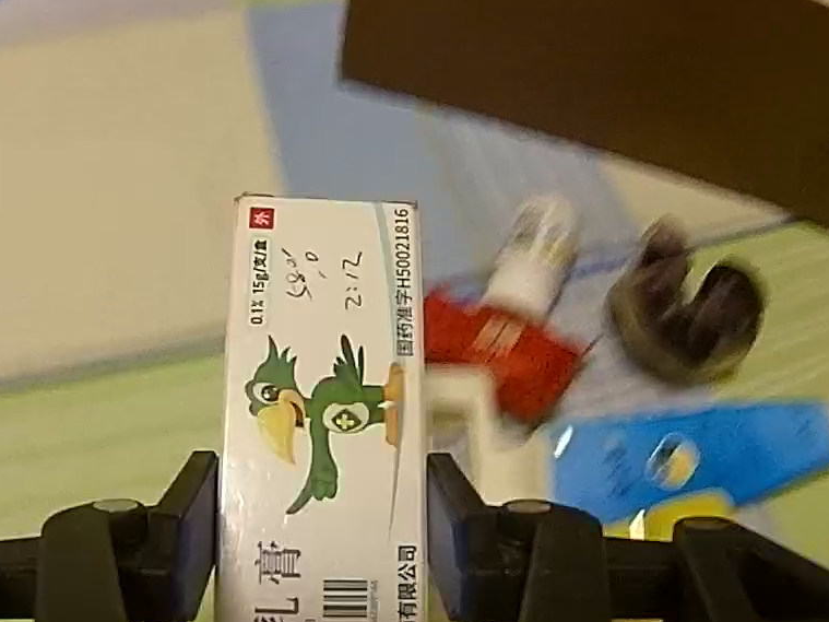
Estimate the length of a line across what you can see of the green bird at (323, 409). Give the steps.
Real size ≈ 2.7 cm
Opposite edges: (262, 431), (401, 382)
Apparent size = √((401 - 262)² + (431 - 382)²) = 147 px
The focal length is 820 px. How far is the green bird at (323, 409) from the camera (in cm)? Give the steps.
Depth = focal length · real size / apparent size = 820 · 2.7 / 147 = 15.1 cm
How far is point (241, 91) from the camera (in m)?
0.348
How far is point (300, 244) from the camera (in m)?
0.160
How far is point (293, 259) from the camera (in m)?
0.158
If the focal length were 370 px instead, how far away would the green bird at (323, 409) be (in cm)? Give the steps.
Depth = focal length · real size / apparent size = 370 · 2.7 / 147 = 6.8 cm
